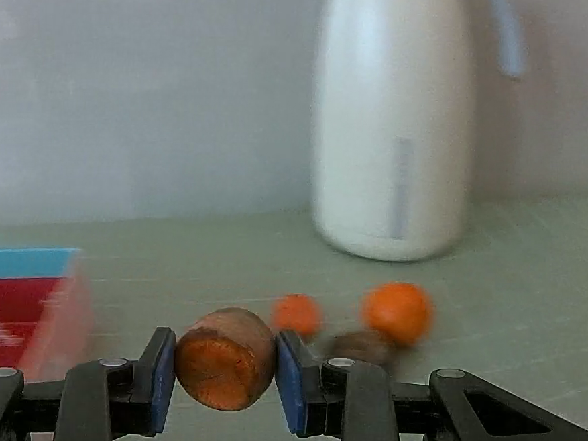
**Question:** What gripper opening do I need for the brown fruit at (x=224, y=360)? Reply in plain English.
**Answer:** In reality, the brown fruit at (x=224, y=360) is 28 millimetres wide.

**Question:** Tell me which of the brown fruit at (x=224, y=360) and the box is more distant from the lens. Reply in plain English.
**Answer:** Ranking the brown fruit at (x=224, y=360) and the box by depth, the farther comes out as the box.

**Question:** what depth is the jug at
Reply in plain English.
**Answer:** The estimated depth of the jug from the camera is 330 millimetres.

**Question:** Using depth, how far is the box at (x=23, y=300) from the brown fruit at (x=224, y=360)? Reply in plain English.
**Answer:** The box at (x=23, y=300) and the brown fruit at (x=224, y=360) sit about 245 millimetres from each other.

